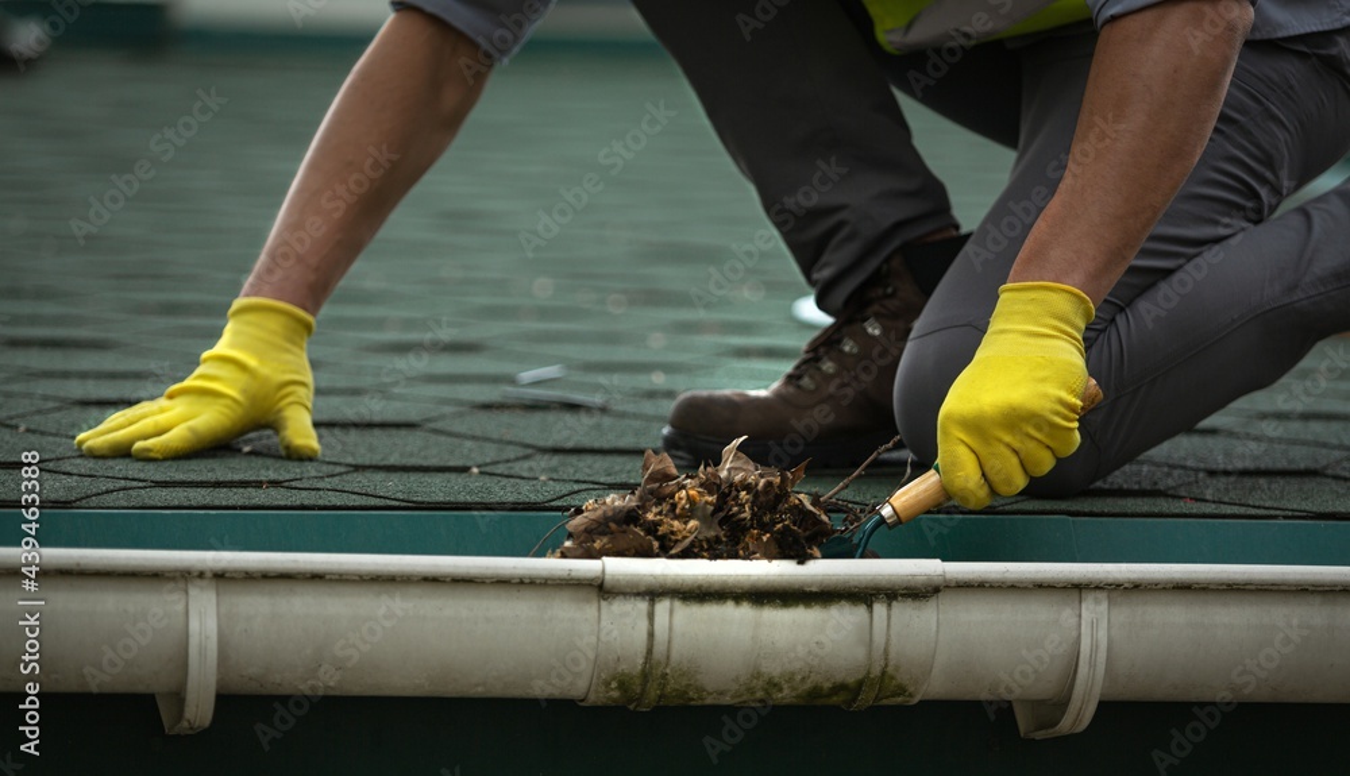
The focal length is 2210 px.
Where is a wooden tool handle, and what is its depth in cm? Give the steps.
Location: (933, 481)
Endpoints: (882, 516), (1100, 389)
Apparent size = sqrt((1100 - 882)**2 + (516 - 389)**2) = 252 px
Actual size ~ 14.3 cm
Depth = focal length * actual size / apparent size = 2210 * 14.3 / 252 = 125.4 cm
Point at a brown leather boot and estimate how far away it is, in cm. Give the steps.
Location: (821, 382)
Endpoints: (681, 463), (964, 242)
Apparent size = sqrt((964 - 681)**2 + (463 - 242)**2) = 359 px
Actual size ~ 25.1 cm
Depth = focal length * actual size / apparent size = 2210 * 25.1 / 359 = 154.5 cm
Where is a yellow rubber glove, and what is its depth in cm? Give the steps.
Location: (227, 392)
Endpoints: (87, 454), (313, 329)
Apparent size = sqrt((313 - 87)**2 + (454 - 329)**2) = 258 px
Actual size ~ 17.2 cm
Depth = focal length * actual size / apparent size = 2210 * 17.2 / 258 = 147.3 cm
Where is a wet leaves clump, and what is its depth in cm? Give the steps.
Location: (701, 516)
Endpoints: (569, 521), (820, 508)
Apparent size = sqrt((820 - 569)**2 + (521 - 508)**2) = 251 px
Actual size ~ 13.7 cm
Depth = focal length * actual size / apparent size = 2210 * 13.7 / 251 = 120.6 cm
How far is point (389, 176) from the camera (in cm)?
153.0
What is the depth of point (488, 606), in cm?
114.0
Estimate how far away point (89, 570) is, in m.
1.118
